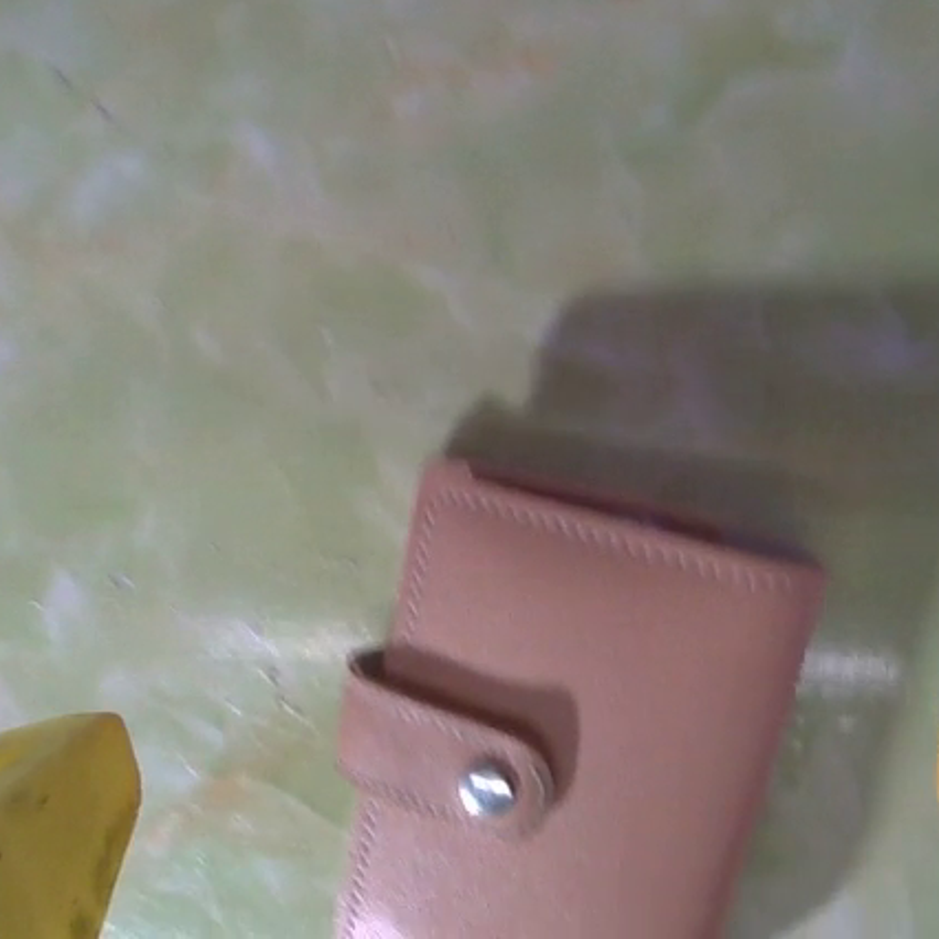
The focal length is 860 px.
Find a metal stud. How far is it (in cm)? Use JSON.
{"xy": [488, 790], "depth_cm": 15.3}
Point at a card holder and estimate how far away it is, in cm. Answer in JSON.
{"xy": [627, 699], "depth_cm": 14.9}
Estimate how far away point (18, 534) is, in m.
0.194
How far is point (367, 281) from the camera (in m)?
0.170
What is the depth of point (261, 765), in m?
0.190
